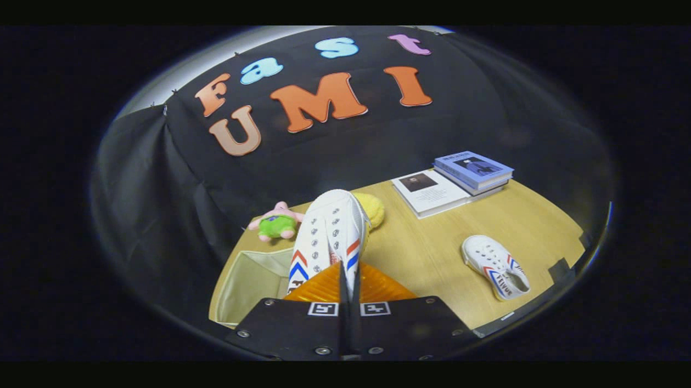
**the surface at (348, 242) vs the surface at (204, 175), which is further away**
That's the surface at (204, 175).

**How far is the surface at (235, 175) from where the picture was taken?**
That's 873 mm.

**Is the surface at (458, 313) farther from the camera than the surface at (382, 210), or is it the other way around?**
The surface at (382, 210) is further.

**Give me the range from the camera to the surface at (319, 98).**
701 mm or so.

**What is the depth value of the surface at (428, 157)?**
841 mm or so.

